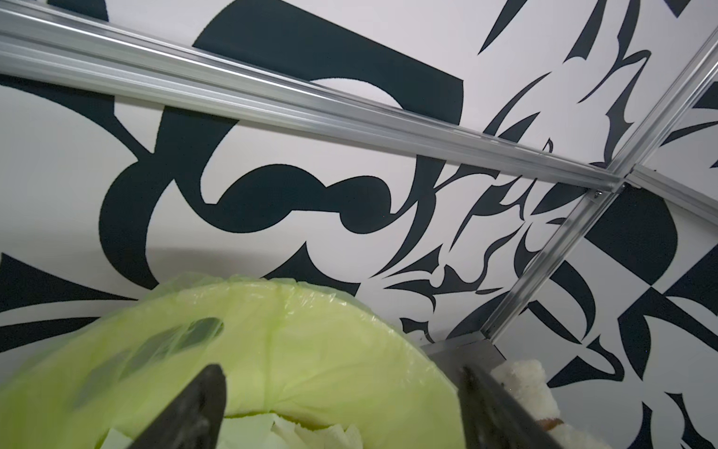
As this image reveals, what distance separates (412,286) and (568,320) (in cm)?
40.9

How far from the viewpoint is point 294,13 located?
217 millimetres

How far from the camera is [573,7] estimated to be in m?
0.353

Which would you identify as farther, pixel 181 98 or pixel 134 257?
pixel 134 257

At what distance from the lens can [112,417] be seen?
0.191m

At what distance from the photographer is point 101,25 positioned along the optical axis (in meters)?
0.162

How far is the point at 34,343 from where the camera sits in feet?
0.879

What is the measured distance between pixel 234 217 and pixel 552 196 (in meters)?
0.583

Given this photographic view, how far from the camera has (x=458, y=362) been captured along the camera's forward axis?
2.400 ft

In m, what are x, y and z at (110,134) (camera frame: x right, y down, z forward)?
(-0.175, -0.060, 0.205)

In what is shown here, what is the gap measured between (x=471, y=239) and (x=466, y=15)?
1.179 feet

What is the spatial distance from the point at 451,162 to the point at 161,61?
338 millimetres

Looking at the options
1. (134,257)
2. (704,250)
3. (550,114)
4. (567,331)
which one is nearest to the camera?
(134,257)

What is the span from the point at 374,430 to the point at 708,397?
2.140 feet

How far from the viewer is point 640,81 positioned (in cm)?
52.2

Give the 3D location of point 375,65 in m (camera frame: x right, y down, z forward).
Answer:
(0.014, -0.134, 0.278)

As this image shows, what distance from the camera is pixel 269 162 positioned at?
28.4cm

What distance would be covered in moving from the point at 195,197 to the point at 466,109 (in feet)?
0.998

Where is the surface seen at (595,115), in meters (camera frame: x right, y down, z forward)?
(0.369, -0.162, 0.515)

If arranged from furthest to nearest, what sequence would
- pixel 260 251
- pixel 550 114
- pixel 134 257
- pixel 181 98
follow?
pixel 550 114 > pixel 260 251 > pixel 134 257 > pixel 181 98

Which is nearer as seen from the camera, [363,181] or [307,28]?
[307,28]

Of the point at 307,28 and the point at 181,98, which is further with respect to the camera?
the point at 307,28

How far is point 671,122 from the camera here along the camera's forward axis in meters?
0.596
